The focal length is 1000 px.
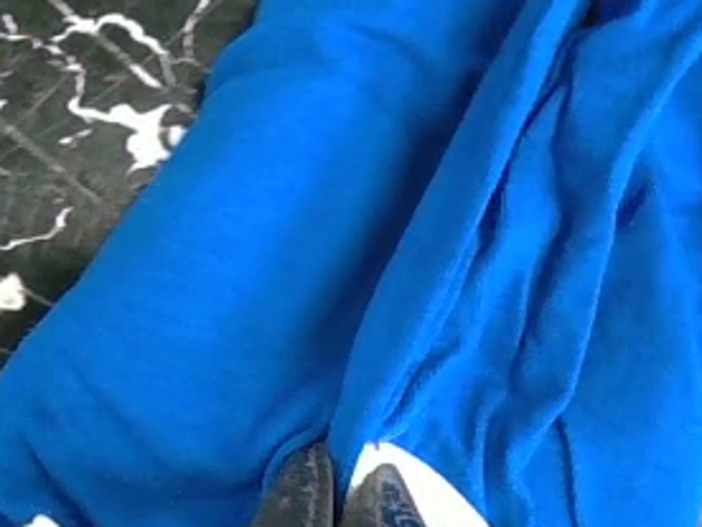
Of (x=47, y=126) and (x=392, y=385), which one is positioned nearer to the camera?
(x=392, y=385)

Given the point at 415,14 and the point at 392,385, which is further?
the point at 415,14

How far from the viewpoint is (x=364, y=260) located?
15.9 cm

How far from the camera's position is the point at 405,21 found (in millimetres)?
163

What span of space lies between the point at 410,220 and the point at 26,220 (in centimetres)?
6.5

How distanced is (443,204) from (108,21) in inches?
2.68

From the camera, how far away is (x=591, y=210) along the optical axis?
158 mm

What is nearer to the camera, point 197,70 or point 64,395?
point 64,395

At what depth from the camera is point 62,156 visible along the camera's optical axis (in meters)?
0.17

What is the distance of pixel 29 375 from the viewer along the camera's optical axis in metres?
0.15

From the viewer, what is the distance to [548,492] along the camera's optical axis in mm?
159

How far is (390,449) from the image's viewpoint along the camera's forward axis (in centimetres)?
14.5

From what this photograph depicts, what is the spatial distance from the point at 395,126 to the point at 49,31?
61 millimetres

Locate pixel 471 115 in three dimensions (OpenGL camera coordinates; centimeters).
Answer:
(1.9, 2.3, -15.8)

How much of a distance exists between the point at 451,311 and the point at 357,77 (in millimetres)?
40

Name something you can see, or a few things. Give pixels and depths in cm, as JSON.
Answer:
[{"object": "blue fabric", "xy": [492, 199], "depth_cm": 15.7}]

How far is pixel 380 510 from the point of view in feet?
0.39

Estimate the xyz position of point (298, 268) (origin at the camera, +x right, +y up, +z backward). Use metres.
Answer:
(-0.008, -0.001, -0.156)
